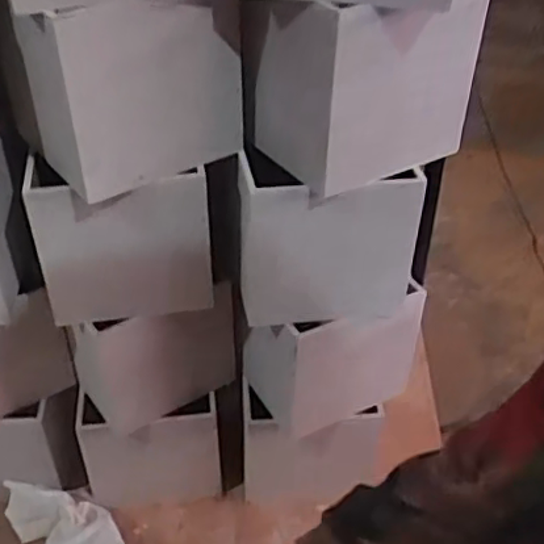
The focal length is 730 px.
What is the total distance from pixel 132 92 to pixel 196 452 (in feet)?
1.007

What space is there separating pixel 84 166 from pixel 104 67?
0.184ft

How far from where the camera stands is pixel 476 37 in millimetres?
431

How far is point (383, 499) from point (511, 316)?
1.555m

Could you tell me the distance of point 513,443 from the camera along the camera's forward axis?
0.321 m

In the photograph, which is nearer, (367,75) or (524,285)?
(367,75)

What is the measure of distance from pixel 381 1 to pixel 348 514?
0.262m

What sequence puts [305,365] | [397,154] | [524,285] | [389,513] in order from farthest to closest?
[524,285] → [305,365] → [397,154] → [389,513]

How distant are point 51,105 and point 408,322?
295 millimetres

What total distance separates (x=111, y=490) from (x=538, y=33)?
0.913 metres

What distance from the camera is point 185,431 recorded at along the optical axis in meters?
0.582

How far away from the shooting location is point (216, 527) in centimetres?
61.6

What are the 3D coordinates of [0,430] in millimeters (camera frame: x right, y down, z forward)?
(-219, 128, 583)

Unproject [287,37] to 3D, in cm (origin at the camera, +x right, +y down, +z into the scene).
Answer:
(0.8, -12.9, 41.0)

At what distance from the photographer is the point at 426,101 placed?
0.441 metres

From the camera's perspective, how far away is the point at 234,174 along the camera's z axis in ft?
1.584

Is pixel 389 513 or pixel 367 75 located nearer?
pixel 389 513

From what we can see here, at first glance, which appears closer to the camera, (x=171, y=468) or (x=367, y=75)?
(x=367, y=75)

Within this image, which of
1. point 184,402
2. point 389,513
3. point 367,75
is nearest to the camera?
point 389,513

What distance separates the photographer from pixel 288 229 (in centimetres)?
45.2

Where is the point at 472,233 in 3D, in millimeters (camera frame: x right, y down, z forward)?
(562, -108, 2073)

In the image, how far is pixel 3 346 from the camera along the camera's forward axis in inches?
21.24

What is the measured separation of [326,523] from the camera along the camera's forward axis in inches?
14.90
